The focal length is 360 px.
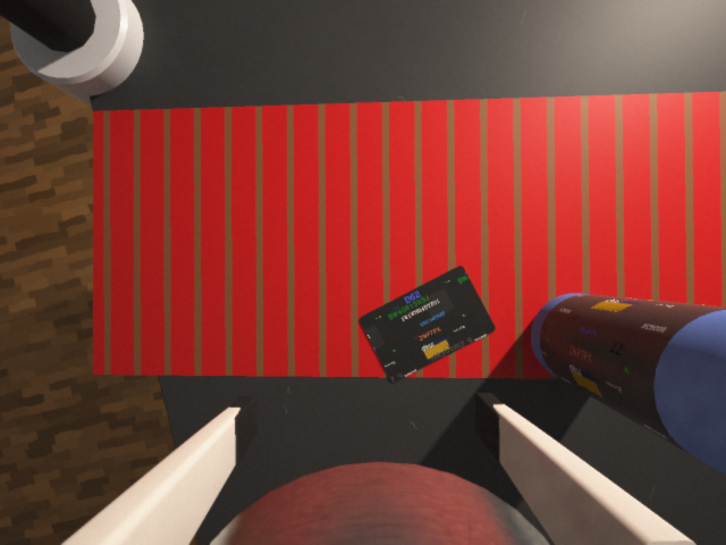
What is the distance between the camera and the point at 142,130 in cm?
27.9

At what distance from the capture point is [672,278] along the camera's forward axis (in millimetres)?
258

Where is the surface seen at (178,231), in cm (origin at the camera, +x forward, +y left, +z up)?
(27.7, 14.1, 3.2)

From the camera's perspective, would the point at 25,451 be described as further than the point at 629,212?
Yes

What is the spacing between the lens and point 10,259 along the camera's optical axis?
1203mm

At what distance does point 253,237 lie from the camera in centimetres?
27.4

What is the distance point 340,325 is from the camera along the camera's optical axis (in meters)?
0.270

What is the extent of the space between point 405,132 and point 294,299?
0.149 meters

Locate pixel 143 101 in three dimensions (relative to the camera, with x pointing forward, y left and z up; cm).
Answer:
(27.9, 16.9, 13.2)

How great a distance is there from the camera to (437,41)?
0.878 ft

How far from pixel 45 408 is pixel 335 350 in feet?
4.701

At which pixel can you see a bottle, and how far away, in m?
(643,363), 0.150 m

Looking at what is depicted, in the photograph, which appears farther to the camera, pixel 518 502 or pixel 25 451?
pixel 25 451

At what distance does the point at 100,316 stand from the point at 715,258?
1.491ft

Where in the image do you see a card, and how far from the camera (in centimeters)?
(427, 324), 26.6 centimeters

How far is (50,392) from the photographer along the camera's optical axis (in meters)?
1.193

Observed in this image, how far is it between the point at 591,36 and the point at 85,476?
5.394ft

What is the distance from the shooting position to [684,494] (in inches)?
10.10
